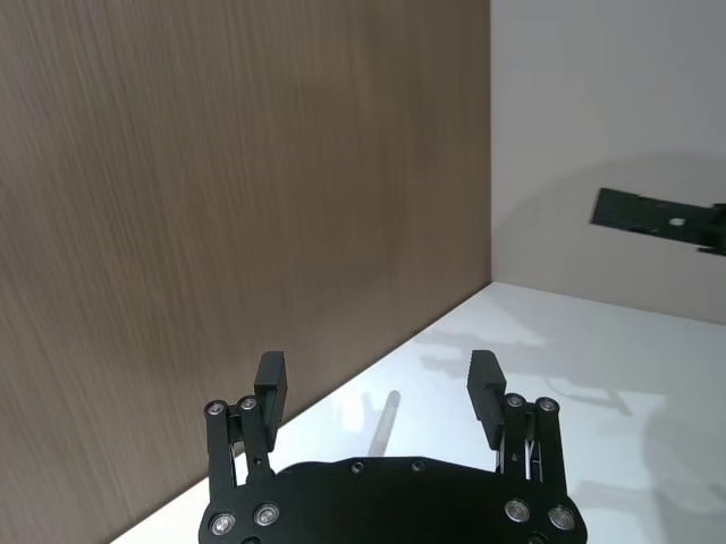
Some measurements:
Report the depth value at point (239, 118). (in inches) Return JSON. Answer: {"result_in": 15.8}
Report the depth value at point (449, 30). (in inches) Return JSON. Answer: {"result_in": 23.4}
Report the depth value at point (539, 470). (in inches) Return JSON. Answer: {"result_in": 5.6}
Report the depth value at point (208, 126). (in inches) Return JSON. Answer: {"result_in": 15.0}
Report the depth value at point (174, 399). (in inches) Return JSON. Answer: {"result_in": 16.0}
Report the depth value at point (236, 503). (in inches) Return JSON. Answer: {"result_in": 5.0}
Check whether the distance from the camera to point (310, 122) exceeds 10 in. Return JSON. Answer: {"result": true}
